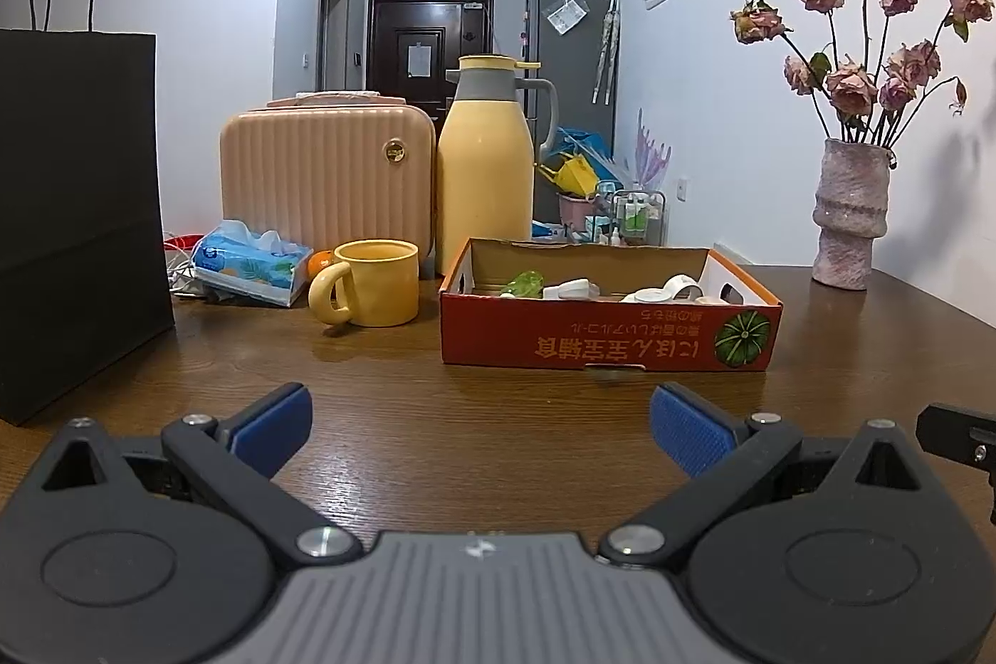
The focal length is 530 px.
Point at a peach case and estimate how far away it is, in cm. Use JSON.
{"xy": [328, 170], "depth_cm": 68.5}
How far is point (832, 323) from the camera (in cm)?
59.3
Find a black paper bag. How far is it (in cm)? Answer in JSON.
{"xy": [50, 216], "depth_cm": 34.5}
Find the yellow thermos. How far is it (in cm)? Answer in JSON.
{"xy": [485, 170], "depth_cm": 70.0}
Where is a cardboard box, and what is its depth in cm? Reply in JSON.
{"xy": [609, 334], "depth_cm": 46.5}
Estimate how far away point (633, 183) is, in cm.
269.5
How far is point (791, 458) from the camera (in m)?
0.082
